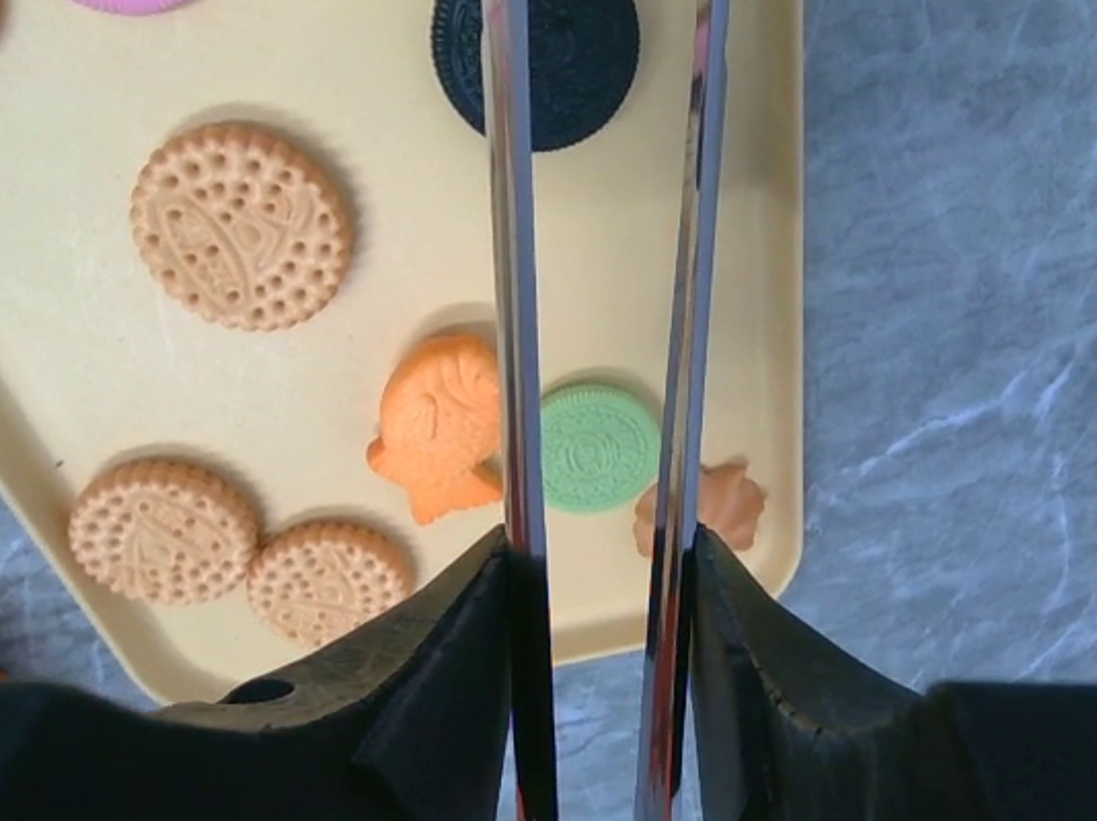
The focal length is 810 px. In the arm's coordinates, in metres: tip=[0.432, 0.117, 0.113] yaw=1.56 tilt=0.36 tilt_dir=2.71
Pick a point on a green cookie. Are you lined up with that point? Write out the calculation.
Green cookie: pixel (600, 434)
Where the gripper would land: (565, 341)
Offset right in the image ~ 0.008 m
Offset up in the image ~ -0.028 m
Image right, in the arm's axes = (cos(yaw), sin(yaw)) = (cos(1.56), sin(1.56)) = (0.011, 1.000)
Image up, in the arm's axes = (-sin(yaw), cos(yaw)) = (-1.000, 0.011)
Move = offset right * image right + offset up * image up = 0.008 * (0.011, 1.000) + (-0.028) * (-1.000, 0.011) = (0.028, 0.008) m
Goal = tip + move = (0.432, 0.117) + (0.028, 0.008) = (0.460, 0.125) m
Distance to move = sqrt(0.028**2 + 0.008**2) = 0.029 m
Lined up (within 0.02 m)? 0.029 >= 0.02, so no
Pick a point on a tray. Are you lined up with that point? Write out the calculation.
Tray: pixel (89, 372)
Where the gripper would land: (565, 341)
Offset right in the image ~ -0.126 m
Offset up in the image ~ 0.000 m
Image right, in the arm's axes = (cos(yaw), sin(yaw)) = (cos(1.56), sin(1.56)) = (0.011, 1.000)
Image up, in the arm's axes = (-sin(yaw), cos(yaw)) = (-1.000, 0.011)
Move = offset right * image right + offset up * image up = -0.126 * (0.011, 1.000) + 0.000 * (-1.000, 0.011) = (-0.001, -0.126) m
Goal = tip + move = (0.432, 0.117) + (-0.001, -0.126) = (0.431, -0.009) m
Distance to move = sqrt((-0.001)**2 + (-0.126)**2) = 0.126 m
Lined up (within 0.02 m)? 0.126 >= 0.02, so no
